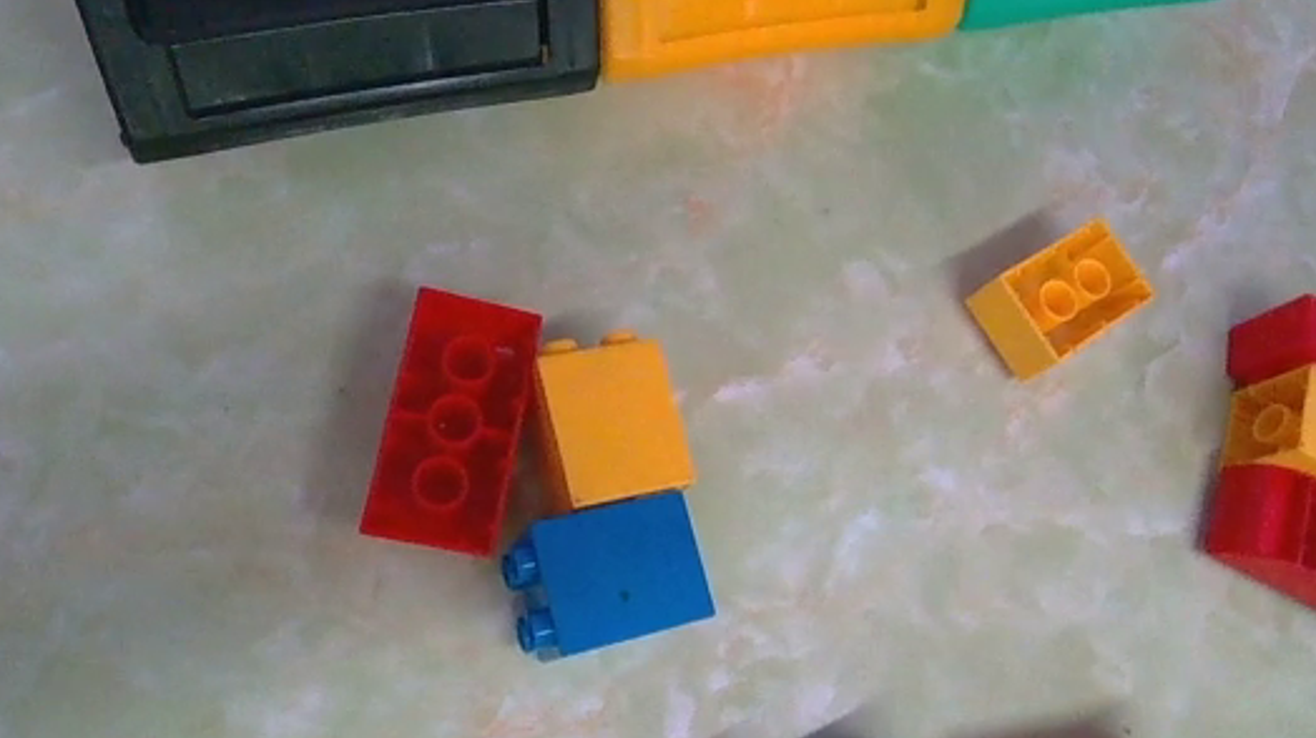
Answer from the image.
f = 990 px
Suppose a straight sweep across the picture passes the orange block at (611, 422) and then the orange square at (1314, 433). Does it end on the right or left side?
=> Right
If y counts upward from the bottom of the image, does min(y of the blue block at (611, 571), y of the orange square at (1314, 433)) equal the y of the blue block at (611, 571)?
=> Yes
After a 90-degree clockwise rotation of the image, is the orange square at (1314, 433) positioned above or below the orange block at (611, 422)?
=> Below
